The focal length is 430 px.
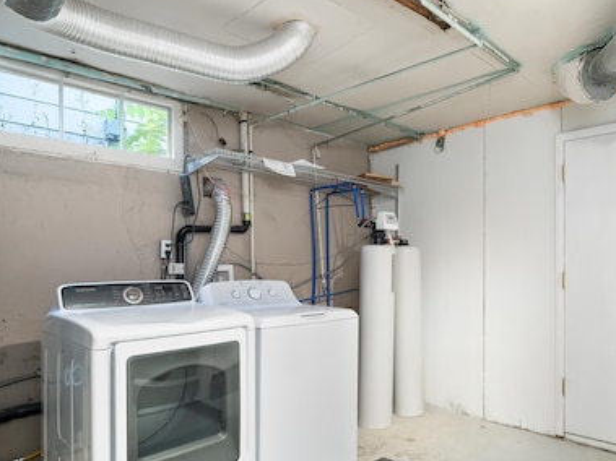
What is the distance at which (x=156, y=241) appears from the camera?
9.85 feet

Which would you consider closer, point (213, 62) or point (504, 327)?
point (213, 62)

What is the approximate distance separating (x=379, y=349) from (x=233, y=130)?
1.97 meters

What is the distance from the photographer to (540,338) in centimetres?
287

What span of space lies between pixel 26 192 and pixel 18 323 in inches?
27.5

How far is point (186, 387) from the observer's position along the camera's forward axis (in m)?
2.07

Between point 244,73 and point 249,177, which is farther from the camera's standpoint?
point 249,177

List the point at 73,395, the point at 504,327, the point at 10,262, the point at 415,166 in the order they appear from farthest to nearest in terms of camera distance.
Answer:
the point at 415,166, the point at 504,327, the point at 10,262, the point at 73,395

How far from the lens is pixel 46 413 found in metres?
2.23

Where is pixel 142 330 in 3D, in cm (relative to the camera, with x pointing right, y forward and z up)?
(-64, 187, -41)

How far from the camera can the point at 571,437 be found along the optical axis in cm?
263

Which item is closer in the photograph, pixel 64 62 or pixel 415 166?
pixel 64 62

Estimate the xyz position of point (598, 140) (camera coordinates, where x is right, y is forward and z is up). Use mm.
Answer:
(1933, 2632, 604)

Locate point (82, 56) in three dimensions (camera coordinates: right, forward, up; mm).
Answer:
(-1157, 2661, 915)

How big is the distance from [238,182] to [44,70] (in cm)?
122

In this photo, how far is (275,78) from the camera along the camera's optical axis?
2.85 meters

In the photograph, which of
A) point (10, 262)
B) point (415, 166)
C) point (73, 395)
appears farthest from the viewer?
point (415, 166)

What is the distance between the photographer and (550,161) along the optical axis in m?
2.91

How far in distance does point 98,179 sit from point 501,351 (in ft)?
9.73

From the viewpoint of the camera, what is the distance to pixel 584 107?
9.00 feet

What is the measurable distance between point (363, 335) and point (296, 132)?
1755mm

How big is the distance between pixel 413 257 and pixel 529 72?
1.60 metres

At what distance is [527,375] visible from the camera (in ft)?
9.59
